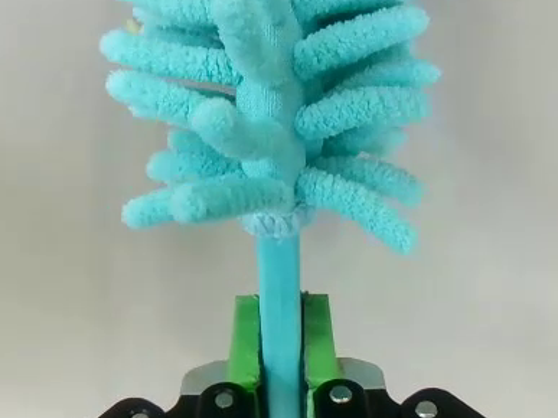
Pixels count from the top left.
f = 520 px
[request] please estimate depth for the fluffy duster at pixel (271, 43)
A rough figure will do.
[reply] 10 centimeters
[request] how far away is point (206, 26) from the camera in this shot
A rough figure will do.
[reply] 11 centimeters
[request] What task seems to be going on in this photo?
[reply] The gripper is holding a fluffy duster by its handle, perhaps to dust a surface.
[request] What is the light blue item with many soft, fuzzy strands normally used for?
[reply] Dusting surfaces
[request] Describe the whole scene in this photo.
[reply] A gripper with green pads and black and metal parts holds the flat blue handle of a fluffy teal duster. The duster's many soft strands stick out to both sides at the top of the view. Behind it is a plain, pale grey surface.
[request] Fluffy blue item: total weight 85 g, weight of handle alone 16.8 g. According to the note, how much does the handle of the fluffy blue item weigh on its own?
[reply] 16.8 g
